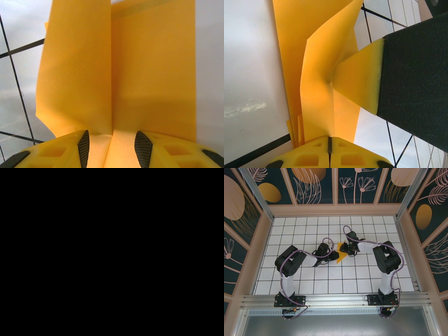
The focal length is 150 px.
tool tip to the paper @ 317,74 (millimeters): 45
